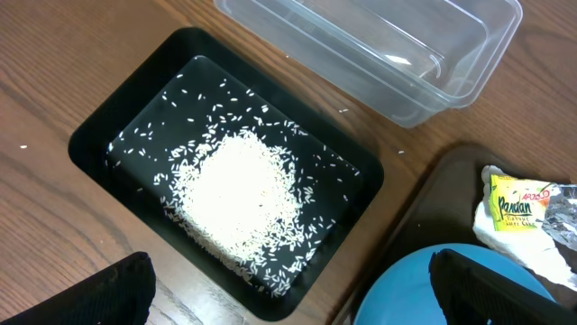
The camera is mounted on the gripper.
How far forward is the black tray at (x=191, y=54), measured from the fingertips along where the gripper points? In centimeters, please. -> 29.1 centimeters
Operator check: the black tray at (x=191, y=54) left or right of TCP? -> Left
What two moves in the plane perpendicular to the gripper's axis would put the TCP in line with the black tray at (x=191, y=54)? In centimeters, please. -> Left by 11.6 centimeters / up by 3.6 centimeters
